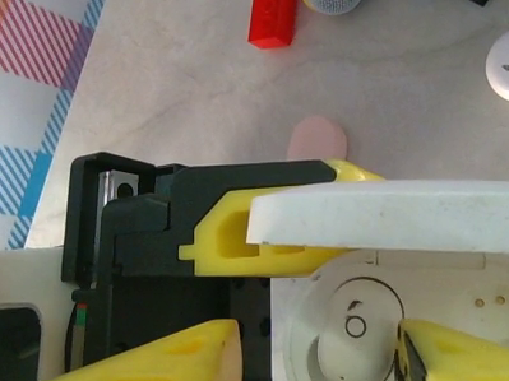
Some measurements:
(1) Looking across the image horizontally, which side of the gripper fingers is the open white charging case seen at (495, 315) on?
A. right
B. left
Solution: A. right
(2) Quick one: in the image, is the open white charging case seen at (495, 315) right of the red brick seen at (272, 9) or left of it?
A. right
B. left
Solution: A. right
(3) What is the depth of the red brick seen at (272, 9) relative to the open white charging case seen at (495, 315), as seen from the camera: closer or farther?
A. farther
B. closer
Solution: A. farther
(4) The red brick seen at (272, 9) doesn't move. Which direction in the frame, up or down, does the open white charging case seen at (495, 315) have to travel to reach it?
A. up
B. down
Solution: A. up
